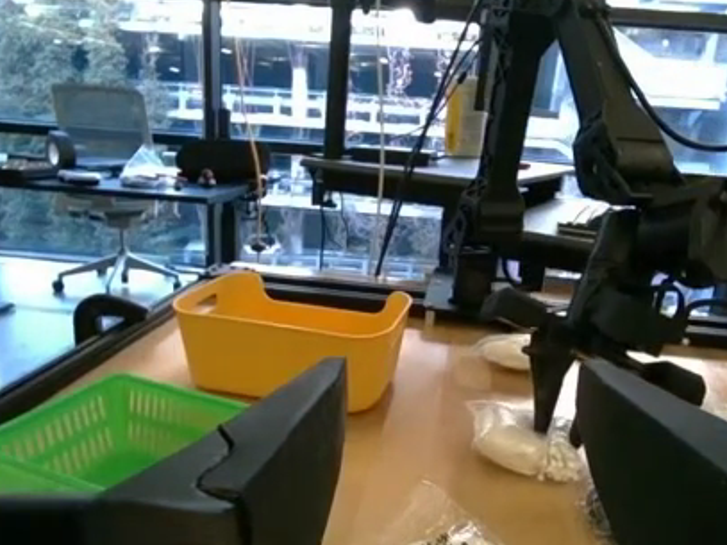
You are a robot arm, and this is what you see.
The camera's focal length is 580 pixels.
the green tray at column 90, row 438 left or right of hand:
left
forward reach from the gripper tips to the green tray (mm):
245
up-down alignment to the green tray, tool frame (mm; use signs: + is up):
-185
